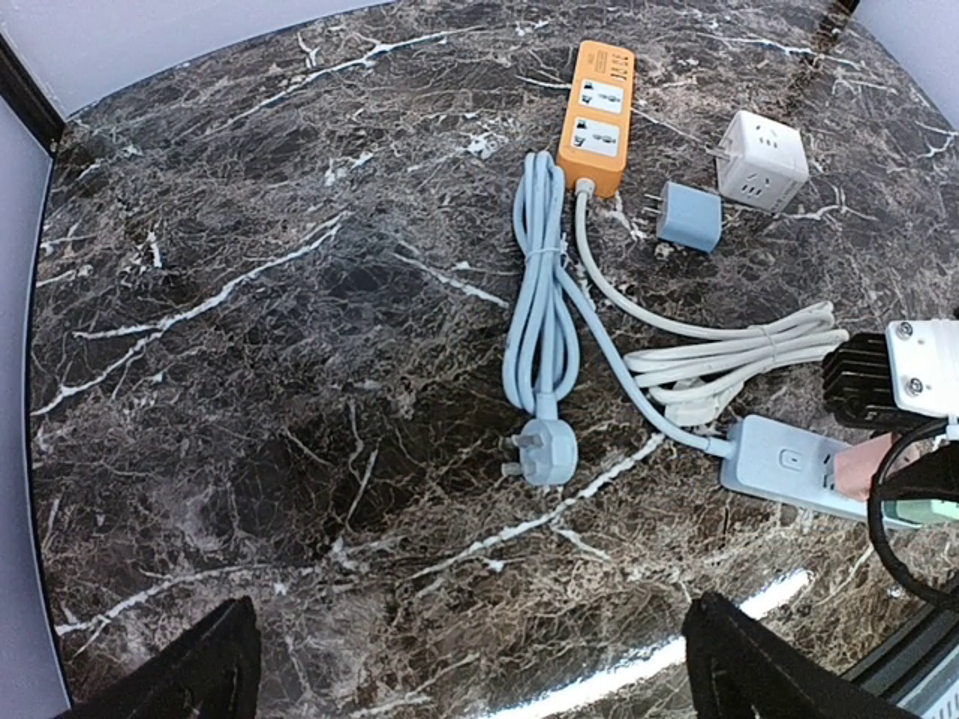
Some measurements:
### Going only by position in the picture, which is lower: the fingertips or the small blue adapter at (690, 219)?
the fingertips

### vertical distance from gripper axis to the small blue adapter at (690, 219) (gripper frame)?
up 4.5 cm

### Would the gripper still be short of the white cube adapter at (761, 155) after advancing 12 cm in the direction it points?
yep

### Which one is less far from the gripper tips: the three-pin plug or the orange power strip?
the three-pin plug

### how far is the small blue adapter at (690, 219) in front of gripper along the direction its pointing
approximately 27.3 cm

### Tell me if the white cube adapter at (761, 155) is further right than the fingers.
yep

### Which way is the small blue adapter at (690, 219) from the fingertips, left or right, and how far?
right 15.0 cm

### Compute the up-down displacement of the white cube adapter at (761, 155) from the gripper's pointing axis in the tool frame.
up 9.8 cm

